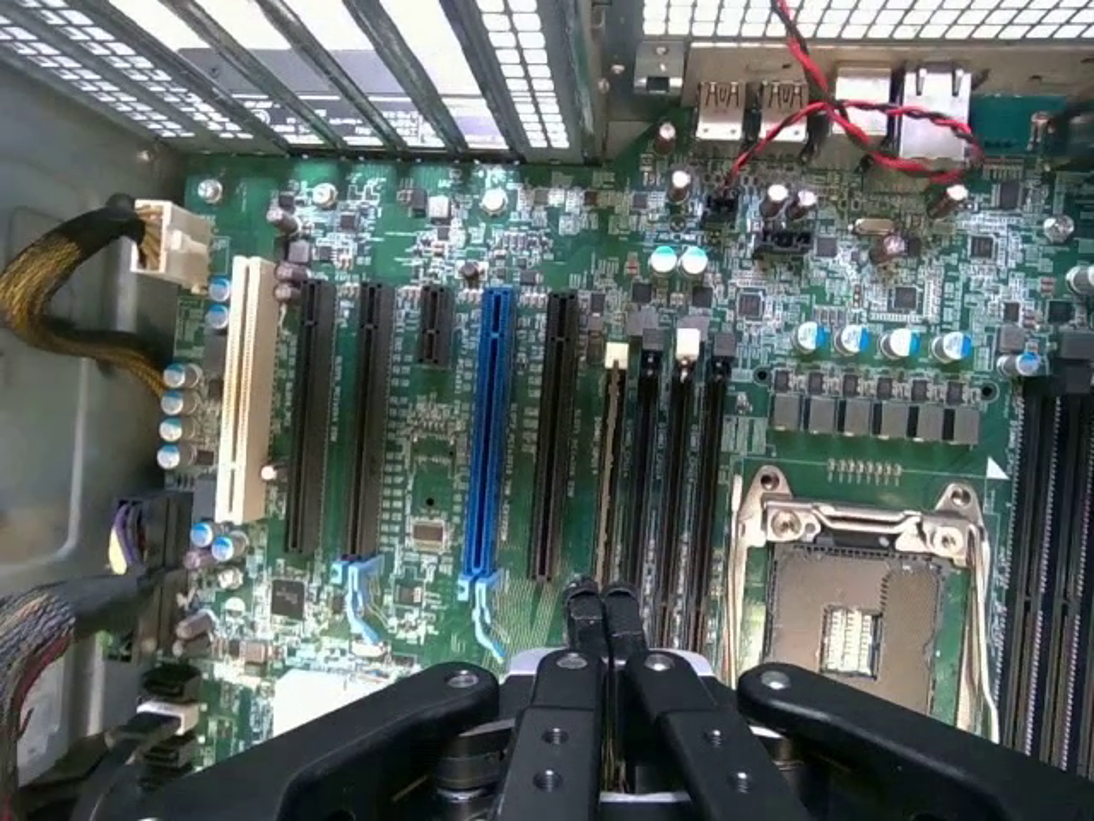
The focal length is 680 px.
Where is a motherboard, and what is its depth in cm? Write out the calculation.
Location: (735, 401)
Endpoints: (164, 447), (1022, 417)
Size in the image = √((1022 − 164)² + (447 − 417)²) = 859 px
Real size ≈ 27.2 cm
Distance = focal length × real size / size in the image = 680 × 27.2 / 859 = 21.5 cm
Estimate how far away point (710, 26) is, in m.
0.169
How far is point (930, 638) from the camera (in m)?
0.201
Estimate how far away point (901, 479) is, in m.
0.204
